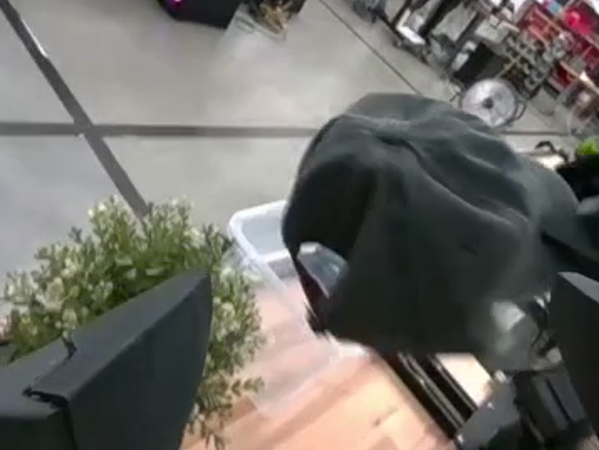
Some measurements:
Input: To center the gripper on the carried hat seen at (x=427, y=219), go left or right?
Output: right
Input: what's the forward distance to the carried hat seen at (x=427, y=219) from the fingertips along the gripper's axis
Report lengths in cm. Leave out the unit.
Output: 17.9
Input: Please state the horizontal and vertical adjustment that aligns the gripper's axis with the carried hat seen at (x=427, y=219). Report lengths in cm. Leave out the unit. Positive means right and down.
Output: [3.3, 5.2]
